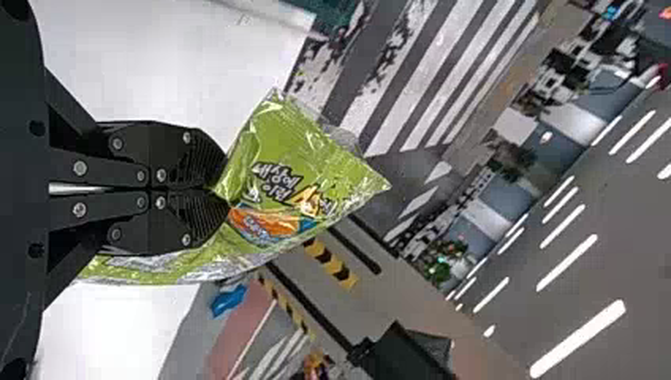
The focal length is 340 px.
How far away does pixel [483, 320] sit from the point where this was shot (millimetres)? 6986 millimetres
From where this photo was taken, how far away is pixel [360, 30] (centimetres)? 196.6 centimetres
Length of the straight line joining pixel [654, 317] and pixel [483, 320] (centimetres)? 455.0 centimetres
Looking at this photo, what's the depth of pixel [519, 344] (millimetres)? 4600 millimetres
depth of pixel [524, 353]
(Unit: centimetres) 426.6 centimetres
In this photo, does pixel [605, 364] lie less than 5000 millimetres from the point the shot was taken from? Yep
